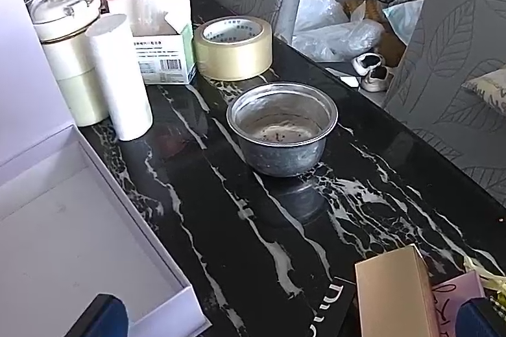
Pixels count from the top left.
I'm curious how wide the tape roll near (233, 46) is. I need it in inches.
4 in
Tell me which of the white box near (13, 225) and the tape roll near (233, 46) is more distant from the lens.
the tape roll
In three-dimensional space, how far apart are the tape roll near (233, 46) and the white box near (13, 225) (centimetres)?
32 cm
